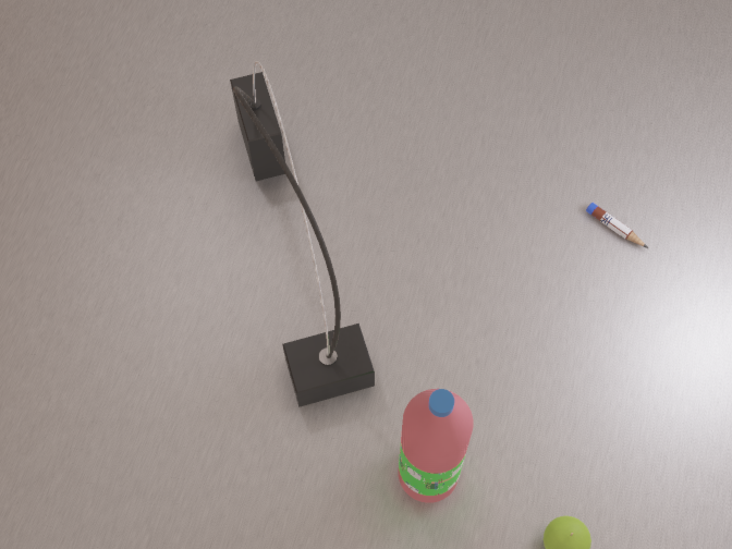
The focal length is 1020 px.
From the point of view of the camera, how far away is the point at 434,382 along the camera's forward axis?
1541 millimetres

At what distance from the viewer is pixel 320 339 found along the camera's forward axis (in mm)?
1506

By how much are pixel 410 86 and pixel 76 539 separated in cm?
92.3

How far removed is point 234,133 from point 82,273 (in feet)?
1.156

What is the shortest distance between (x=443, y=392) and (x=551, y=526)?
0.324 meters

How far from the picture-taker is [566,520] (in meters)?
1.396

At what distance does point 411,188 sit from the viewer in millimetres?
1692

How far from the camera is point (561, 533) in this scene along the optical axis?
1383mm

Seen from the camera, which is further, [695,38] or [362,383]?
[695,38]

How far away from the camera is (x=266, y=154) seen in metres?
1.637

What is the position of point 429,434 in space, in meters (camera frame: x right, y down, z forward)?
(0.077, 0.193, 1.233)

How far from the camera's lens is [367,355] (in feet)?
4.901

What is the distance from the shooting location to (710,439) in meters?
1.500

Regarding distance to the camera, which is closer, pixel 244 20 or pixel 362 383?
pixel 362 383

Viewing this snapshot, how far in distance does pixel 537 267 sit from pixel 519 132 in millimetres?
258

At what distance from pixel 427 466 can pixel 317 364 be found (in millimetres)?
266

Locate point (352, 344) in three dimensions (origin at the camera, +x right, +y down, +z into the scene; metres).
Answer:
(-0.020, 0.103, 1.502)

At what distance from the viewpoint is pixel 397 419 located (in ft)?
4.970

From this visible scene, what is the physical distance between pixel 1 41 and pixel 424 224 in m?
0.843

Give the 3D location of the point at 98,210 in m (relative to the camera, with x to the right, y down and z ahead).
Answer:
(-0.441, -0.105, 1.676)
